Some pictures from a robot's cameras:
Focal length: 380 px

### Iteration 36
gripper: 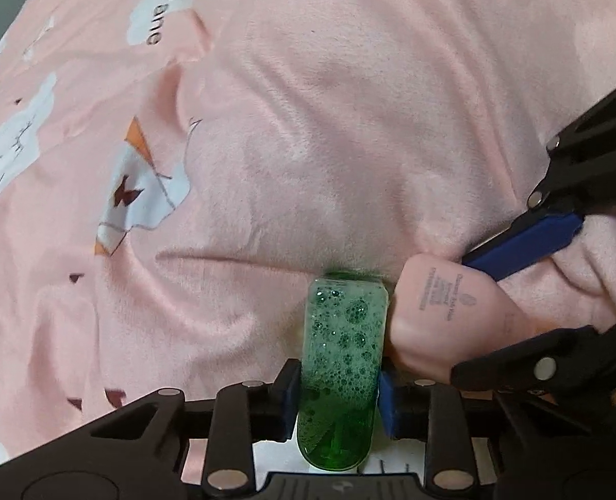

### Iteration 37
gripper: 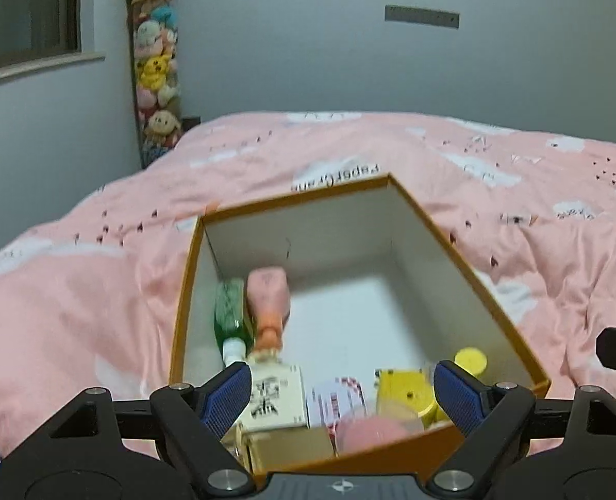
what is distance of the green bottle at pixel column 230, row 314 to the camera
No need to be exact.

370 millimeters.

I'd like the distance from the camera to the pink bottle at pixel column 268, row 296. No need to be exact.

393 millimeters.

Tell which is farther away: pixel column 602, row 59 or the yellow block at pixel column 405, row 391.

Pixel column 602, row 59.

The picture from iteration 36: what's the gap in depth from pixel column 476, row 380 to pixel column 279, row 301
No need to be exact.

43 millimeters.

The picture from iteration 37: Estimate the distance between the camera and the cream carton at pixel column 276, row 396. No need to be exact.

298 millimeters.

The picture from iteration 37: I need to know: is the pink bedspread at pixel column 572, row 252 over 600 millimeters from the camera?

No.

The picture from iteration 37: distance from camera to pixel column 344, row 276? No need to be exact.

458 millimeters.

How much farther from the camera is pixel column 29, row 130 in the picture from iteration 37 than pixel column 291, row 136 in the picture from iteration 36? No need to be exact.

994 millimeters.

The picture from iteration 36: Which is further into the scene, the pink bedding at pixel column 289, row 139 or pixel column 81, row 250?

Pixel column 81, row 250.

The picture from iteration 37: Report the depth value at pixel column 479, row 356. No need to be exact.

233 millimeters.

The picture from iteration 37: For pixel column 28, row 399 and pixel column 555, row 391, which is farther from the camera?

Pixel column 555, row 391.

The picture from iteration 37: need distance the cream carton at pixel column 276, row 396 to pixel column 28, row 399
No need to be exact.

192 millimeters.

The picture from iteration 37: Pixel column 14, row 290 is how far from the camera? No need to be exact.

265 millimeters.

